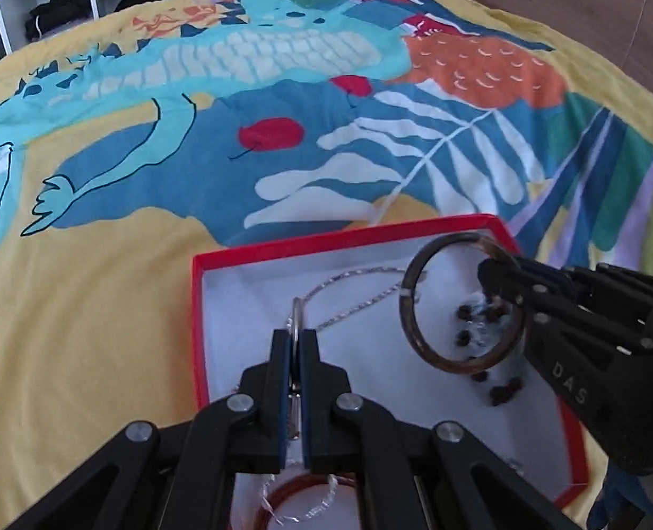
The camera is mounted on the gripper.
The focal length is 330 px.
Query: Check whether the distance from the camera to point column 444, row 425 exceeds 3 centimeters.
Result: yes
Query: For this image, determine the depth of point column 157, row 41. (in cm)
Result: approx. 42.1 centimeters
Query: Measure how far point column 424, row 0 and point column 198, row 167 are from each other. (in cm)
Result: approx. 59.8 centimeters
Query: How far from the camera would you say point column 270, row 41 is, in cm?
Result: approx. 41.6 centimeters
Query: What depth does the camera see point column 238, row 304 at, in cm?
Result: approx. 19.1 centimeters
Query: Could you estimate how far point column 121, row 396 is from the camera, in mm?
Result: approx. 149 millimeters
